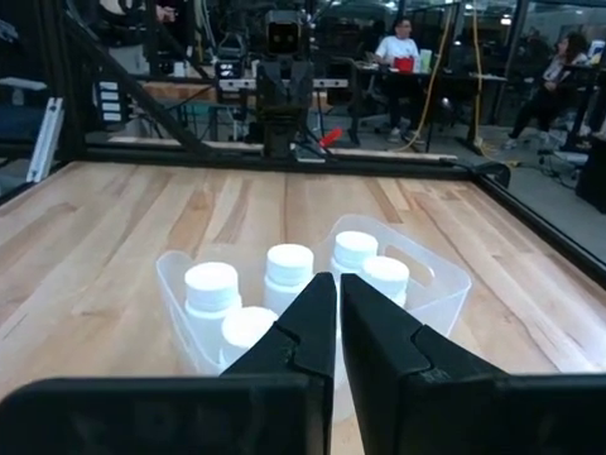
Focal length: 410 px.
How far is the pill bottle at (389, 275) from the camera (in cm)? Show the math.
True size ≈ 3.6 cm
Endpoints: (367, 260), (406, 288)
Size in the image = √((406 - 367)² + (288 - 260)²) = 48 px
Distance from the camera = focal length · true size / size in the image = 410 · 3.6 / 48 = 30.8 cm
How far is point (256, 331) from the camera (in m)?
0.235
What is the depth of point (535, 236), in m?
0.569
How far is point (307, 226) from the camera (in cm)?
54.8
